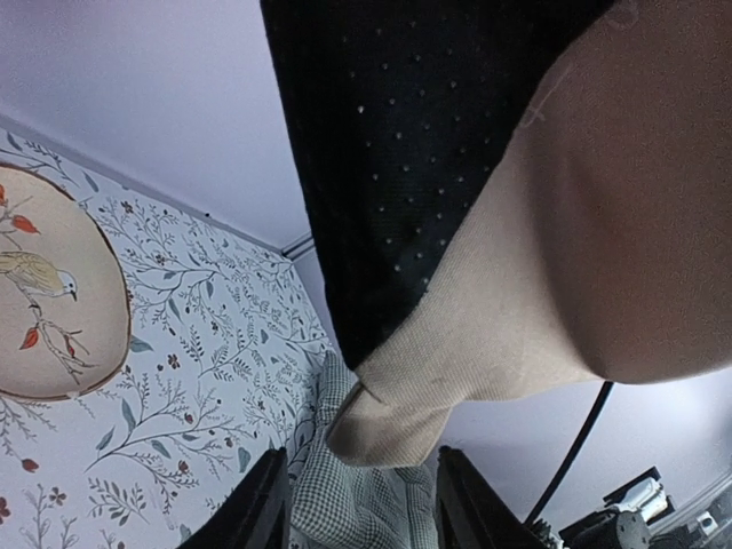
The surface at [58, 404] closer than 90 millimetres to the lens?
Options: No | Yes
No
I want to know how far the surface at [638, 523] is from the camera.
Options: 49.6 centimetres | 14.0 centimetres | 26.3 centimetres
26.3 centimetres
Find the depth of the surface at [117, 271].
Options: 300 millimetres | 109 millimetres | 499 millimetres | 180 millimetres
300 millimetres
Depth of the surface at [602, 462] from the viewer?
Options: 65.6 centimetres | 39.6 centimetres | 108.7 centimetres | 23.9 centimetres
65.6 centimetres
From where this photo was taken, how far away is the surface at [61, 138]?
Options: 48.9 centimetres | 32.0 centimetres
32.0 centimetres
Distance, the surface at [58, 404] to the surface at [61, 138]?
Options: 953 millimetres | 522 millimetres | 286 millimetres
286 millimetres
